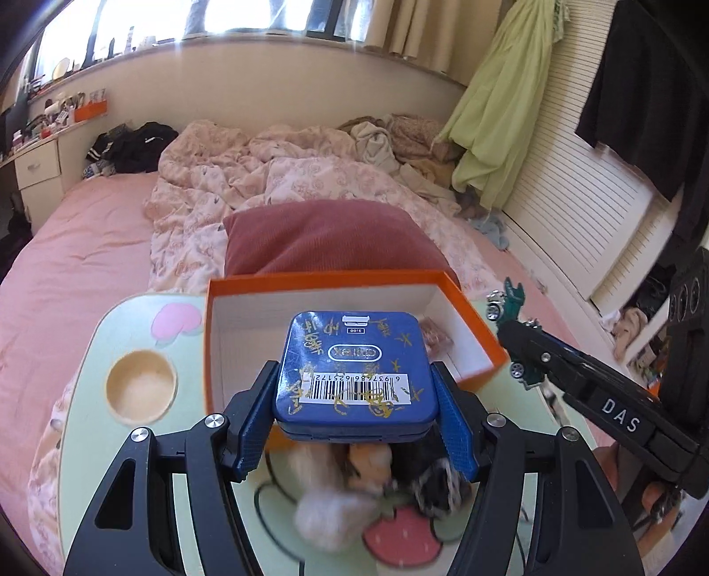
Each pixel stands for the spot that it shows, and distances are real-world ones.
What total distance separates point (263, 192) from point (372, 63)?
885 mm

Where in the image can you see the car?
(514,305)

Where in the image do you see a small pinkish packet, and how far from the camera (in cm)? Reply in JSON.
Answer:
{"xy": [436, 338], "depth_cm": 27.3}

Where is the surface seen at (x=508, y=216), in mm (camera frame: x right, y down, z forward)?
(632, -334, 948)

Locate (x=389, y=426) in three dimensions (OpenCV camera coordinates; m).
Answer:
(0.013, 0.045, 0.088)

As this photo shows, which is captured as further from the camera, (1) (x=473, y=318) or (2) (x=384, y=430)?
(1) (x=473, y=318)

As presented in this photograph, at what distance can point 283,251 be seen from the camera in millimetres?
344

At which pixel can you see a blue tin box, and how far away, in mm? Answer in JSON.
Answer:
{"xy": [355, 367], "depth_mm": 102}

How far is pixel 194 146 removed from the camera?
792 mm

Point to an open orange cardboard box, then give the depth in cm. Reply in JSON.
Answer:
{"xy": [336, 281], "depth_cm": 24.5}

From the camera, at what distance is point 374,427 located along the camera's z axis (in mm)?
88

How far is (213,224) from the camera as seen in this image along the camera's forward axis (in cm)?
50.4

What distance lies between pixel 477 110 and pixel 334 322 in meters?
1.065

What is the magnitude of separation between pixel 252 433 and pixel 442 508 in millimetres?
154

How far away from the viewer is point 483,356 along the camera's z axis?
0.234 m

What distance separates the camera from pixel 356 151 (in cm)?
102.6

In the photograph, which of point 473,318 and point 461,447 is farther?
point 473,318

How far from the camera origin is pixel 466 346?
0.832 ft

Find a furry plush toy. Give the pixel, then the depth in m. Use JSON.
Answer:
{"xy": [355, 483], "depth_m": 0.148}

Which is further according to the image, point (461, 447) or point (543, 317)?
point (543, 317)

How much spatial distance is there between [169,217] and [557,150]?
1.239 m

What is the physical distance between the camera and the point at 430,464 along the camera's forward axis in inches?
6.28

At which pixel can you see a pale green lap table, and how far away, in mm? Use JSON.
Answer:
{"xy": [133, 337], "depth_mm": 206}
